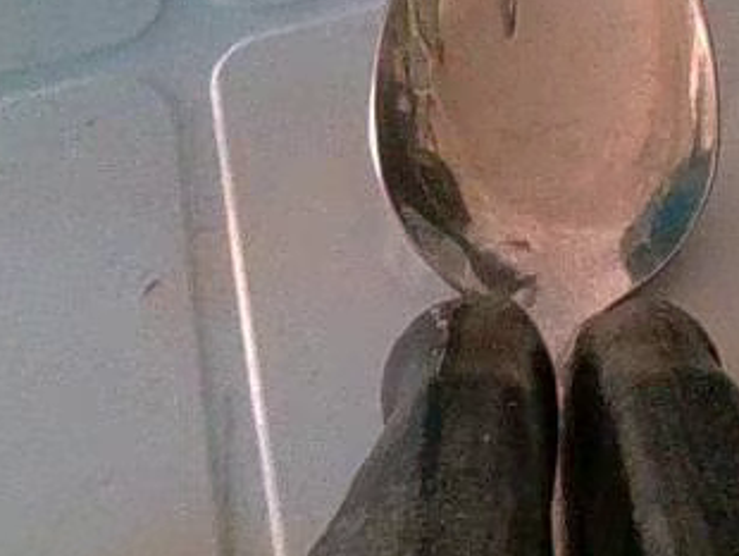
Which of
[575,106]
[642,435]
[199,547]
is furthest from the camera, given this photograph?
[575,106]

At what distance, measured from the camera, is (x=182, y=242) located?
0.114 m

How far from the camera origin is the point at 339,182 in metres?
0.118

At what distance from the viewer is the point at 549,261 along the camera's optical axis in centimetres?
11.2

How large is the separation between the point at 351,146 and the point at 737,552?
74mm

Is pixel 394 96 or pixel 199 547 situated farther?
pixel 394 96

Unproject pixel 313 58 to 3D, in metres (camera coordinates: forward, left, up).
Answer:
(0.128, 0.007, 0.028)

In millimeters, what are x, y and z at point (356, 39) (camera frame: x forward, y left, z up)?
(129, 2, 31)

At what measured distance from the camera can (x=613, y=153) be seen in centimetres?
11.4

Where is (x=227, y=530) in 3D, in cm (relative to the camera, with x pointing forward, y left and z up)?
(9.6, 1.4, -2.5)

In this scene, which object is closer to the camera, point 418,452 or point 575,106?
point 418,452

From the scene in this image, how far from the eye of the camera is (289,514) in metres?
0.097

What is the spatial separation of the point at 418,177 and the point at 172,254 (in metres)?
0.030

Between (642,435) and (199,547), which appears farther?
(199,547)

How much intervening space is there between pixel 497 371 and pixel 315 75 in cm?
5.6

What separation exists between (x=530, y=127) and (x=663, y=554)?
0.066 meters

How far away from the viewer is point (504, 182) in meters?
0.115

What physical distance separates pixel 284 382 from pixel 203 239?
2.1cm

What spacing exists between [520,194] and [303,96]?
3.1 cm

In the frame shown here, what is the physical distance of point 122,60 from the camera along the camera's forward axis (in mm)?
130

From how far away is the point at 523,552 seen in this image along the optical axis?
0.063 meters

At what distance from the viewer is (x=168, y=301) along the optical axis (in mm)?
110

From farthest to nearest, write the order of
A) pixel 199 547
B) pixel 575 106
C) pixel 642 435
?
1. pixel 575 106
2. pixel 199 547
3. pixel 642 435
